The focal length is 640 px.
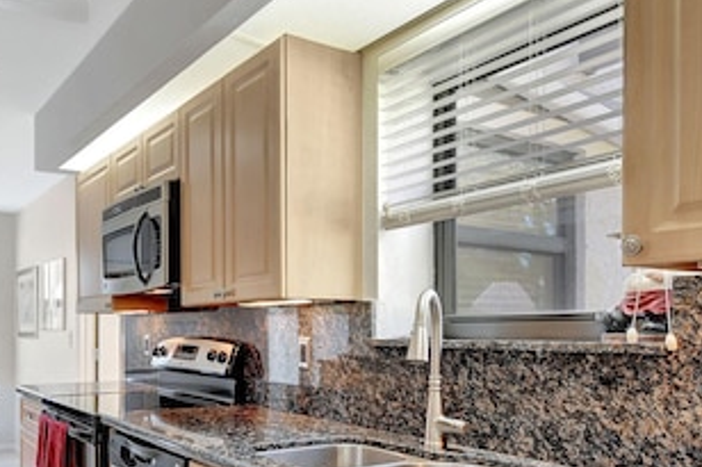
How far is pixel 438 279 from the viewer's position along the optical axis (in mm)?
2238

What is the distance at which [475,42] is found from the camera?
2.06m

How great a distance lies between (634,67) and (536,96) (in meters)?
0.68

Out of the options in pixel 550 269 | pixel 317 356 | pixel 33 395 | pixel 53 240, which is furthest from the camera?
pixel 53 240

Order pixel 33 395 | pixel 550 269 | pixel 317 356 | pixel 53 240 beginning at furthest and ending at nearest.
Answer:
pixel 53 240 → pixel 33 395 → pixel 317 356 → pixel 550 269

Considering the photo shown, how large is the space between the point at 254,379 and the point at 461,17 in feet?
4.97

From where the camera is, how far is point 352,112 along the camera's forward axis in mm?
2281

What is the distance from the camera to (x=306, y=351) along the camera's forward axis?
238cm

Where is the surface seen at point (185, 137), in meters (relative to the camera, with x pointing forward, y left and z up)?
(2.59, 0.68, 0.38)

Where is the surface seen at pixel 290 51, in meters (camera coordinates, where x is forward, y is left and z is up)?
(2.15, 0.21, 0.57)

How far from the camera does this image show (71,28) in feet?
8.95

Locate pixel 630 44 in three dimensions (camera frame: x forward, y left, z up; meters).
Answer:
(1.20, -0.44, 0.30)

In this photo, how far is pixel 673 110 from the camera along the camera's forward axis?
1.13 meters

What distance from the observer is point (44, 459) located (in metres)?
2.42

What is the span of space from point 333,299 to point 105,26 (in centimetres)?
158

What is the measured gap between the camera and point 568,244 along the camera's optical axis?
75.6 inches

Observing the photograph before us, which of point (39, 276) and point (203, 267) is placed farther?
point (39, 276)

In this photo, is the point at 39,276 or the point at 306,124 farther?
the point at 39,276

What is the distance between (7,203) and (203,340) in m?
3.98

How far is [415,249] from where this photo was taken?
225 centimetres

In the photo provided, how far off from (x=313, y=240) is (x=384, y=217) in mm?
259

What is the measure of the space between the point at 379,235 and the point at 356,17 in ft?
2.21
